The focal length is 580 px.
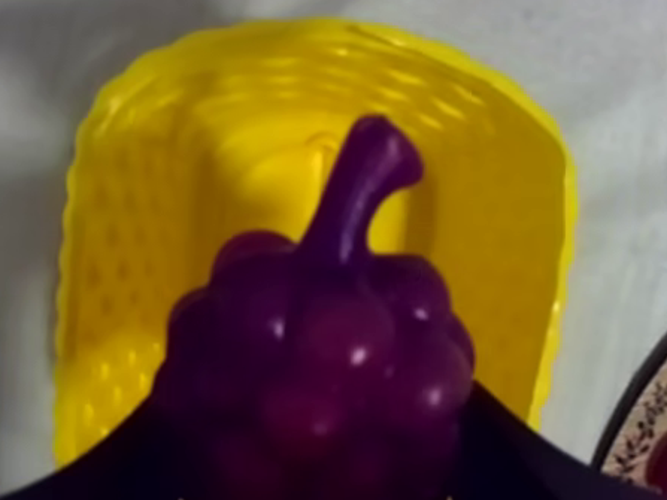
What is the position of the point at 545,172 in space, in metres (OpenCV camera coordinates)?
(0.081, -0.030, 0.209)

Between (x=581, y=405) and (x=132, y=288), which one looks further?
(x=581, y=405)

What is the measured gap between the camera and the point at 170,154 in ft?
0.832

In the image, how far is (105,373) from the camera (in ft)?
0.731

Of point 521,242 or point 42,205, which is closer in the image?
point 521,242

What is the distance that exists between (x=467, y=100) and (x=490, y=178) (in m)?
0.038

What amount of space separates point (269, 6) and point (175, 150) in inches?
4.12

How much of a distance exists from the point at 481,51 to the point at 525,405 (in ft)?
0.638

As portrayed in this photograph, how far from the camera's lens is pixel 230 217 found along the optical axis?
29.5cm

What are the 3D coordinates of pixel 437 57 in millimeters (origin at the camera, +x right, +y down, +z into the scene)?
(39, -71, 203)

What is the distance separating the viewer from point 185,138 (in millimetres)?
259

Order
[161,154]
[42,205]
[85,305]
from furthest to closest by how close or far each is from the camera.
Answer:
[42,205]
[161,154]
[85,305]

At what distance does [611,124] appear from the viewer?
31.0 cm

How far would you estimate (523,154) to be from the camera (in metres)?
0.217

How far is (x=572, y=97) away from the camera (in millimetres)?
307

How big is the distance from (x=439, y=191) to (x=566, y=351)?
130 mm

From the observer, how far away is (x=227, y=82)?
241mm

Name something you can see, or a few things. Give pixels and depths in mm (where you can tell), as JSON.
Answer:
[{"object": "basket", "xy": [146, 199], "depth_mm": 246}, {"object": "grapes", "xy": [317, 379]}]
